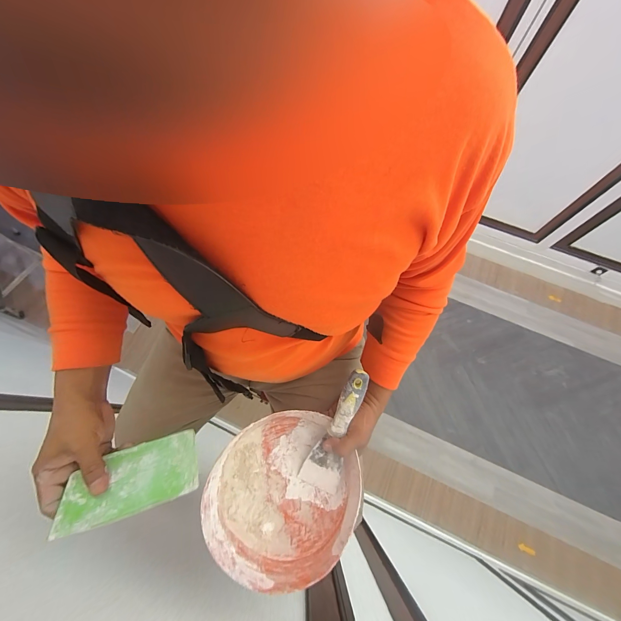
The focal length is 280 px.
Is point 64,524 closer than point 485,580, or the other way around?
point 64,524

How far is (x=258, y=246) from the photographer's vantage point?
20.2 cm

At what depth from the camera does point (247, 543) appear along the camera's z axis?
1.298ft

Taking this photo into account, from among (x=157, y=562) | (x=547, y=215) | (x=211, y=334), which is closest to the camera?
(x=211, y=334)

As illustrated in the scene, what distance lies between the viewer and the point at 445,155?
7.24 inches

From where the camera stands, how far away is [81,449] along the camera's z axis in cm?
33.1

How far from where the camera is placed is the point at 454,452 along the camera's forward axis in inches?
86.28

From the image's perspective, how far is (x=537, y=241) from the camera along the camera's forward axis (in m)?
2.24

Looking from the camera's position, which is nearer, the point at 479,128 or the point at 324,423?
the point at 479,128

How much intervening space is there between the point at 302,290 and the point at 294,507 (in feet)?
1.20

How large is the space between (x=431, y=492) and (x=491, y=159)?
2442 mm

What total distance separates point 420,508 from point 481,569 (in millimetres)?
469

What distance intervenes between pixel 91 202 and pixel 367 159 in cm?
17.0

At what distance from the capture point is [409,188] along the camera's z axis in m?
0.19

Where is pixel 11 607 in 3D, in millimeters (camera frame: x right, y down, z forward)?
(-300, 298, 283)

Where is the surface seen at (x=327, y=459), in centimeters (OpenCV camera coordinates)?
(2.5, 22.8, 43.0)

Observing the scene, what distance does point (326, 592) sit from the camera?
1.944 ft

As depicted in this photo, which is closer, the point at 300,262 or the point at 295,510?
the point at 300,262

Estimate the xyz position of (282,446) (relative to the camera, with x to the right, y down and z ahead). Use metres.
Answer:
(-0.045, 0.219, 0.453)

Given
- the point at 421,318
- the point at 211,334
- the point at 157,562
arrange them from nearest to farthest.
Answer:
the point at 211,334, the point at 421,318, the point at 157,562

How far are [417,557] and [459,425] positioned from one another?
3.012 feet

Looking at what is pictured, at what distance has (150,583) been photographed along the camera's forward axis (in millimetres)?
389

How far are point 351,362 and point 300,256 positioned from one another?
0.37 m
